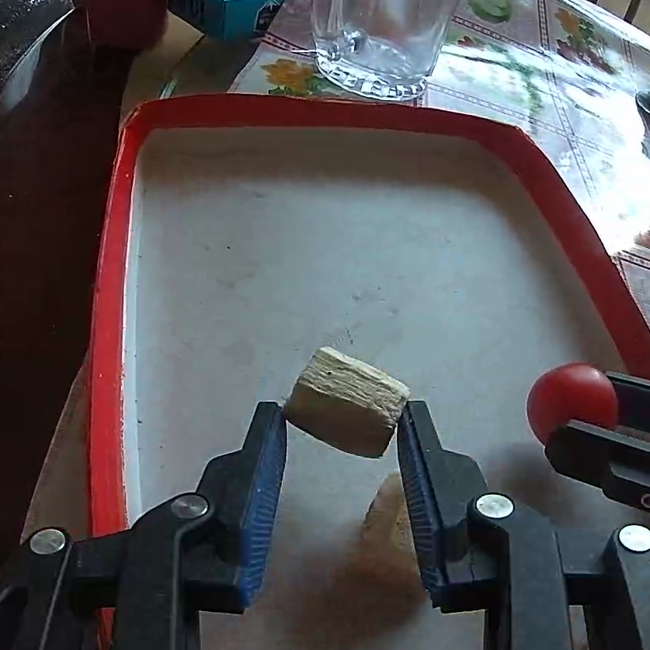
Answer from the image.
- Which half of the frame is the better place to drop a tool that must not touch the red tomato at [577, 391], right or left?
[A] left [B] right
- [A]
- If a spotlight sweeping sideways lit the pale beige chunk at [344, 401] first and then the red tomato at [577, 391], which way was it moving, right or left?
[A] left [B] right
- [B]
